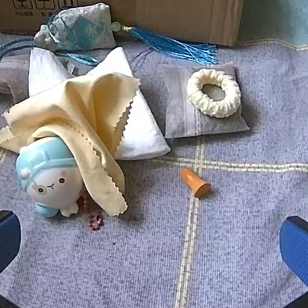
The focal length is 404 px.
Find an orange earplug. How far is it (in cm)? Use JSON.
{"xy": [194, 181], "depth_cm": 28.2}
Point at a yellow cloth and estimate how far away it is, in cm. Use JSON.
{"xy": [78, 109], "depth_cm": 24.9}
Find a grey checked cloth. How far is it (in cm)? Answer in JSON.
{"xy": [246, 212], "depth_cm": 27.1}
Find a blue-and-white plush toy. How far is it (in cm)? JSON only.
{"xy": [51, 180], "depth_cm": 25.0}
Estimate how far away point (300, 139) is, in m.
0.314
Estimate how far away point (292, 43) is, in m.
0.397
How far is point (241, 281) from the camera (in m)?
0.239
